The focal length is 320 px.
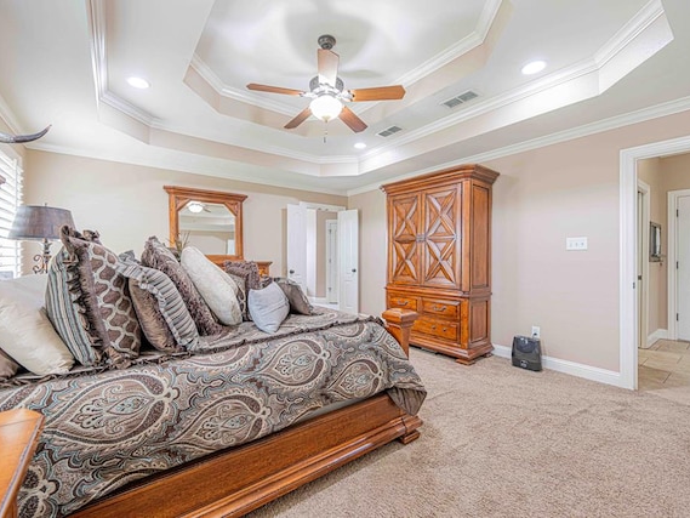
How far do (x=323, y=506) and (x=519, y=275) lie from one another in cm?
305

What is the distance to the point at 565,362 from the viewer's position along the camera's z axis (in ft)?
10.5

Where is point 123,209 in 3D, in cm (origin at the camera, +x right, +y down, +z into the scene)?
(-264, -59, 374)

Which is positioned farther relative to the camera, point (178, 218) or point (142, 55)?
point (178, 218)

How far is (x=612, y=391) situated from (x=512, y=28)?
2.94 metres

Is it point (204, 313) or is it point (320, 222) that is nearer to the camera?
point (204, 313)

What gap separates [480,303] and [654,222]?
2761mm

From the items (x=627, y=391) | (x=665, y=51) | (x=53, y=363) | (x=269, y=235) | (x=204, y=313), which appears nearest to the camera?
(x=53, y=363)

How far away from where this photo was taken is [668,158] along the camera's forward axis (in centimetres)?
434

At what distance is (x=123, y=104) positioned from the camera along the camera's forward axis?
2967 millimetres

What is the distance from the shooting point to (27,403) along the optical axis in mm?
944

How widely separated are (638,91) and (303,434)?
332 cm

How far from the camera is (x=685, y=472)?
173cm

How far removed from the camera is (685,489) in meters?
1.61

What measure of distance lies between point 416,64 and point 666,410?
3.32 m

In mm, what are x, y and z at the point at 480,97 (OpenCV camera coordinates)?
(1270, -1515, 3044)

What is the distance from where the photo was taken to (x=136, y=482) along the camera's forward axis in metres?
1.13

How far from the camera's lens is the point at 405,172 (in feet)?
15.3

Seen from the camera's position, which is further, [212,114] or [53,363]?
[212,114]

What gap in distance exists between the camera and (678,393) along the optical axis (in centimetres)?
270

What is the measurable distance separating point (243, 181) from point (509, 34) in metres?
3.59

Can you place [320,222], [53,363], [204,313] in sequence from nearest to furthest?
[53,363] < [204,313] < [320,222]

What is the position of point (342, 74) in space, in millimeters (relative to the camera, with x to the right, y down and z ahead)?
(-27, -1687, 2931)
